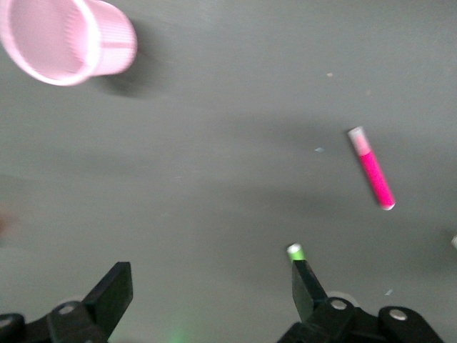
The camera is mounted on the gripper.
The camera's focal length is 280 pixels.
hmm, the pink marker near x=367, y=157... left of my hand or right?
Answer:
right
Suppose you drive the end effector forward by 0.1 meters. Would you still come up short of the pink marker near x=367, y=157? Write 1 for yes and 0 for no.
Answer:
1
